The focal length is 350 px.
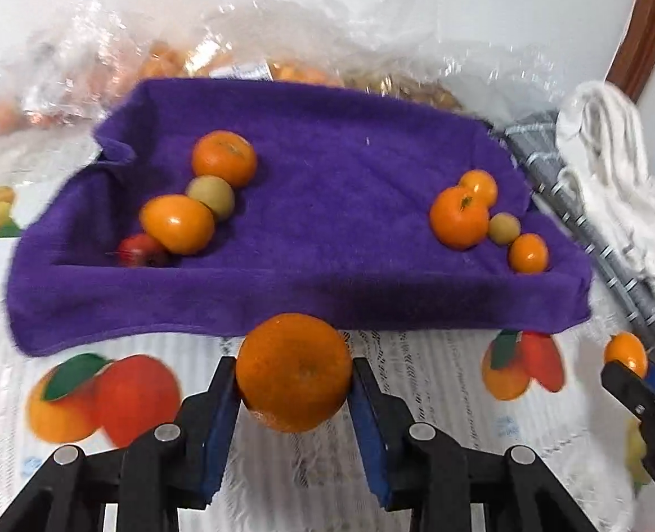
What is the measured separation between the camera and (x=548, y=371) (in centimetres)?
19.4

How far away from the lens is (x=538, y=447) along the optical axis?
159 mm

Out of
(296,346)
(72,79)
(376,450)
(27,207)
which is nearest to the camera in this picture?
(376,450)

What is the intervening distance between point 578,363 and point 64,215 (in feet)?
1.13

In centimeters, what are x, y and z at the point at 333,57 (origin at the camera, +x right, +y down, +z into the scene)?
(1.1, -21.7, 31.3)

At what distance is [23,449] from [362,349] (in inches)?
7.10

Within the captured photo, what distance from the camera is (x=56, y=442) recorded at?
105 mm

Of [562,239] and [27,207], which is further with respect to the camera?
[562,239]

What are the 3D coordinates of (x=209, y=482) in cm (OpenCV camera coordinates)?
(-2.4, 4.6, 6.1)

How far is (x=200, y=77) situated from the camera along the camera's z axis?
247mm

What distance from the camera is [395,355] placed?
17.7 cm

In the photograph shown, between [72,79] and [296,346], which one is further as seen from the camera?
[72,79]

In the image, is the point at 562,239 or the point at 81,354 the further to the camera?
the point at 562,239

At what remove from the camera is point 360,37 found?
1.010 feet

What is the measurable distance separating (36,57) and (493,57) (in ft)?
1.51

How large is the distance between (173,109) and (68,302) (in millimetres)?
191

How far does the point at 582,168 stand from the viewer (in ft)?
1.02

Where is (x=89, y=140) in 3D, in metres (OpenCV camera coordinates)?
(-0.196, -0.109, 0.226)

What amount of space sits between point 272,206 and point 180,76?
17.2 cm

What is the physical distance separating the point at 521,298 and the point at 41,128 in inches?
16.26

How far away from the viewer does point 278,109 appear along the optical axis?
0.901ft

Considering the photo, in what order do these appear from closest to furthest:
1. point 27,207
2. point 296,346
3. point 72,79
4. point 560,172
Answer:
point 296,346 < point 27,207 < point 72,79 < point 560,172

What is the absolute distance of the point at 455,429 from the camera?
0.16 m
